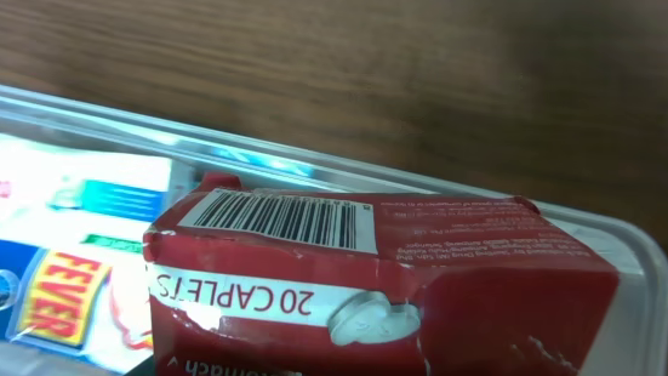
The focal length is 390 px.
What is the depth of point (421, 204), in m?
0.075
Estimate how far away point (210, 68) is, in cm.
24.0
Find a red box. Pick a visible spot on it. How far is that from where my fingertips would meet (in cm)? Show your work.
Where the fingertips would meet: pixel (342, 356), depth ≈ 9.5 cm
Red box: pixel (377, 312), depth ≈ 5.5 cm
Forward = object depth - fingertip depth = 5.5 - 9.5 = -4.0 cm
Right of the fingertips ≈ 0.5 cm
Down from the fingertips ≈ -2.1 cm
Straight-line distance = √(forward² + right² + down²) = √((-4.0)² + 0.5² + (-2.1)²) = 4.5 cm
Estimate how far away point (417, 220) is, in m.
0.068
